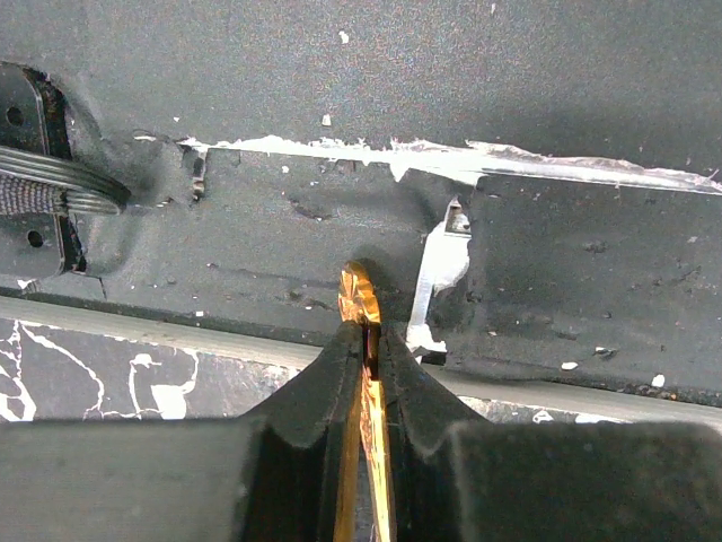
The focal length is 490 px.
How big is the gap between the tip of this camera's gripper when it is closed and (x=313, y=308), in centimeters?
2.5

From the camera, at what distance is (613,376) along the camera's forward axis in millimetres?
148

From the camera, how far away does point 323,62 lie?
0.14m

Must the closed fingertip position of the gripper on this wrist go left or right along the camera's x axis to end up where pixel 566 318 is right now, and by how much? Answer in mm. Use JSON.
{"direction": "right", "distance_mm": 60}

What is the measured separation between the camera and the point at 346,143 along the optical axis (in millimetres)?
143

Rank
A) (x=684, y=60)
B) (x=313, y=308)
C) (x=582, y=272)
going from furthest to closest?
1. (x=313, y=308)
2. (x=582, y=272)
3. (x=684, y=60)

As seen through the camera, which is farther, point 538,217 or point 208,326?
point 208,326

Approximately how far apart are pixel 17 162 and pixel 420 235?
0.12 m

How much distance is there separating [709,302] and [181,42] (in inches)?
6.74

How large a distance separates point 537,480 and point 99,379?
19.8 centimetres

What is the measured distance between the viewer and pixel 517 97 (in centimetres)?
12.9

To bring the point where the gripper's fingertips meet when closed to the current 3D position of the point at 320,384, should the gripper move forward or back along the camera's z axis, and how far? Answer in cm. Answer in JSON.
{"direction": "back", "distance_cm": 5.4}

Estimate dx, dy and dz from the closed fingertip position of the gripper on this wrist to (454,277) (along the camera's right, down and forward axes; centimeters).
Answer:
(2.6, -1.7, 0.1)

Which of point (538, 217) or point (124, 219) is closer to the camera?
point (538, 217)

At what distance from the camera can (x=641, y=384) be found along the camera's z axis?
147 millimetres

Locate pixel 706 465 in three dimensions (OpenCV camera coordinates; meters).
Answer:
(0.023, 0.013, 0.031)

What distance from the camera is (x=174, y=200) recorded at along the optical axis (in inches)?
6.44

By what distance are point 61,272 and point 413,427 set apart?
0.16 meters

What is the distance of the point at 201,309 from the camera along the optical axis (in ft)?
0.57

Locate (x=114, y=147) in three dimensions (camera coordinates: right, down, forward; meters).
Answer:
(-0.080, -0.040, 0.160)

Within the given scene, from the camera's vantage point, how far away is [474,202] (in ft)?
0.47

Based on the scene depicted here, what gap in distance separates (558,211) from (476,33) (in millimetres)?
54

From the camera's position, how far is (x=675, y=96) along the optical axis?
0.12 m

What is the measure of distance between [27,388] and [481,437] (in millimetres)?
225

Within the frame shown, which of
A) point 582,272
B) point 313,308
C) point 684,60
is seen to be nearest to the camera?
point 684,60

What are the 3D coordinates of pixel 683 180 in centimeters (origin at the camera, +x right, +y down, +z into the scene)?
(8.6, -2.4, 12.6)

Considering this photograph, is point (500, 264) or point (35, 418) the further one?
point (35, 418)
